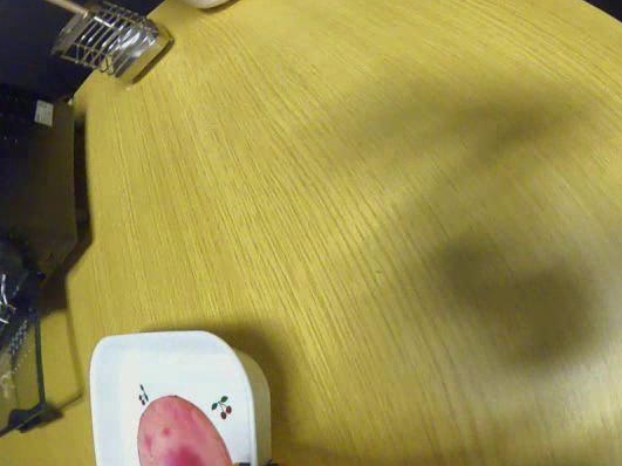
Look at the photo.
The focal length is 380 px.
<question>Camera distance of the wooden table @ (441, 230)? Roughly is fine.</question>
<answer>6 inches</answer>
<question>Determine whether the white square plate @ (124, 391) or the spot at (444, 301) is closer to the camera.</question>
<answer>the spot at (444, 301)</answer>
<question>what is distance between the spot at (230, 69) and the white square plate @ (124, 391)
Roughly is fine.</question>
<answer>10 inches</answer>
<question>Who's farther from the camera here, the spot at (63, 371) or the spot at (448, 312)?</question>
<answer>the spot at (63, 371)</answer>
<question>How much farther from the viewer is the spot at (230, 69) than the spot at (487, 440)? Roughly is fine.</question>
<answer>5 inches</answer>
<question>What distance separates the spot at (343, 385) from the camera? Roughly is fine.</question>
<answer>6 inches</answer>
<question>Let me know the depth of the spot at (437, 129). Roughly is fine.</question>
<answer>6 inches</answer>
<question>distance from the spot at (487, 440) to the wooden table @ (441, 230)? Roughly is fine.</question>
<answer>4 inches</answer>
